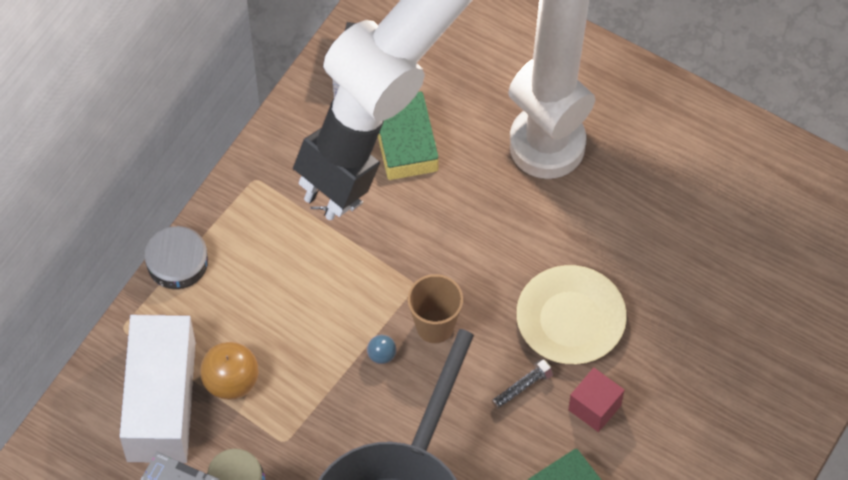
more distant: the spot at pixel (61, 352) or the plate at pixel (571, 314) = spot at pixel (61, 352)
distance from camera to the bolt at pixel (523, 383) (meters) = 3.13
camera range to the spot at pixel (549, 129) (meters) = 3.17
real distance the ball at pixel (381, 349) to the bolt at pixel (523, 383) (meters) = 0.20
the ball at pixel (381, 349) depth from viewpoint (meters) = 3.13
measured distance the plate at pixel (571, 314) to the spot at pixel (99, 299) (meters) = 1.15
